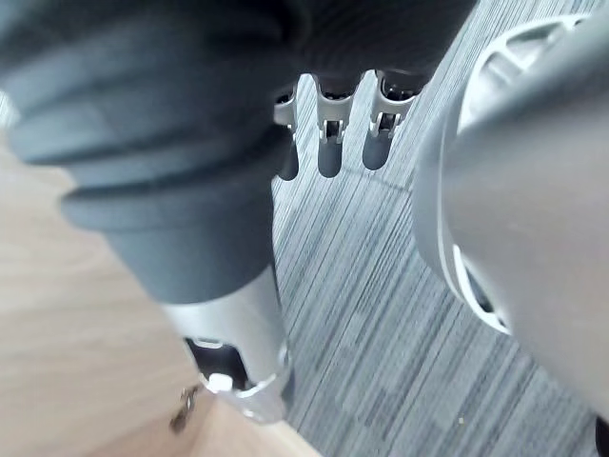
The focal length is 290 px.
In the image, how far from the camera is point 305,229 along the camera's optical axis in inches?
27.09

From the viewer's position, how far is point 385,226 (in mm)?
604

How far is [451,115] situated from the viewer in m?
0.134

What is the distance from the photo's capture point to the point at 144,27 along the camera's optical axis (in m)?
0.035

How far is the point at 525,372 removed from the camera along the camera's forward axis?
1.563 feet

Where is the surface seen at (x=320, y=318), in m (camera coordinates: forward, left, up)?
(0.651, -0.056, -0.180)

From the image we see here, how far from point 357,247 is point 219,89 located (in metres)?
0.605

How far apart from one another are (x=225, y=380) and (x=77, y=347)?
444 mm

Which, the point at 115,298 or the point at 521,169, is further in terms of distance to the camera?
the point at 115,298

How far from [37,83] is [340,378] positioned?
67.4 centimetres

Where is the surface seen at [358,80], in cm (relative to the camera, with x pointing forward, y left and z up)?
(11.9, -2.6, 6.5)

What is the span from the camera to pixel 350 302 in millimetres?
623

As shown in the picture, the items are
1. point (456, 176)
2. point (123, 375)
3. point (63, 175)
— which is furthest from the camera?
point (123, 375)

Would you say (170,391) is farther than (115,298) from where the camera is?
Yes

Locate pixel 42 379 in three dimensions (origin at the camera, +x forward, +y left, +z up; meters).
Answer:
(0.362, 0.320, -0.178)

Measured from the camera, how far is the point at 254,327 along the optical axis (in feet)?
0.203

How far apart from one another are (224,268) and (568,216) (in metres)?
0.084

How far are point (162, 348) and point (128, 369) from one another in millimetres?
59

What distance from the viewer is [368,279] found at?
1.999 feet

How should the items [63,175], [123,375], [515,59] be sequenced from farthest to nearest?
1. [123,375]
2. [63,175]
3. [515,59]

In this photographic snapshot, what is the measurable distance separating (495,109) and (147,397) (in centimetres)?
62.3

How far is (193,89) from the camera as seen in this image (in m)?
0.039

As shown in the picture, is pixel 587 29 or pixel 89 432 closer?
pixel 587 29
